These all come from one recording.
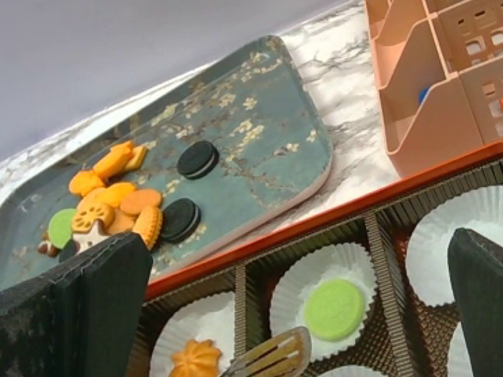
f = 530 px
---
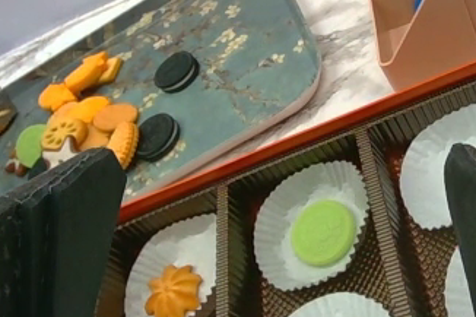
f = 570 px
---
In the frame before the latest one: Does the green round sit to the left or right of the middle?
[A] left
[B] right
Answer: B
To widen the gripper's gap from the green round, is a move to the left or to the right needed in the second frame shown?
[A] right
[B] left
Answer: B
